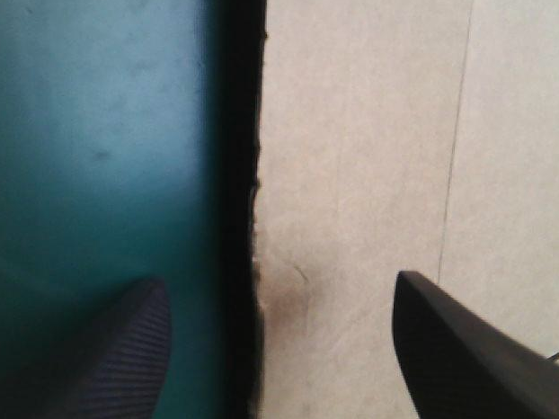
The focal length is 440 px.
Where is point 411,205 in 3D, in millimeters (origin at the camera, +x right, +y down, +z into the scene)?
(44, -1, 150)

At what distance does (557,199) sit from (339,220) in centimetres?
13.5

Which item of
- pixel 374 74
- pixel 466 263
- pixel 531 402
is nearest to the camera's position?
pixel 531 402

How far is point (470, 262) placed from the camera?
0.181 meters

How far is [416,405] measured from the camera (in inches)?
4.22

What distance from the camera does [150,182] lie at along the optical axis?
0.324 ft

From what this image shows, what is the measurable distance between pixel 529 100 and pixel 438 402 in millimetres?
130

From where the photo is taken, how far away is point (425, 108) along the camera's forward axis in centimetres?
14.1

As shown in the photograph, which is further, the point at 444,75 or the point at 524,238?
the point at 524,238

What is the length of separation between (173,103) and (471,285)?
14.7 cm

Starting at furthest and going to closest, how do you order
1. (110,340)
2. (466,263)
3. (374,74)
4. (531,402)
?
(466,263) → (374,74) → (110,340) → (531,402)

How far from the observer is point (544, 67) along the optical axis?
0.172 metres

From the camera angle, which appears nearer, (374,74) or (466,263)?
(374,74)

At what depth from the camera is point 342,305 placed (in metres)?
0.144

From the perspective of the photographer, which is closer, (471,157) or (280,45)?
(280,45)

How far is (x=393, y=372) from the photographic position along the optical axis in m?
0.171

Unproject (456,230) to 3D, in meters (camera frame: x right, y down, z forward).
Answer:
(0.066, 0.008, 0.169)

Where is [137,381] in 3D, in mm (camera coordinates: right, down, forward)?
(-30, 36, 96)

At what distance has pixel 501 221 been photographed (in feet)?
0.611

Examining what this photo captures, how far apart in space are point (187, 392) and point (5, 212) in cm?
6.6

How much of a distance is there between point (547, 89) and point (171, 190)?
157mm

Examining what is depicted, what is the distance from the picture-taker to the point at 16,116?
0.082 m
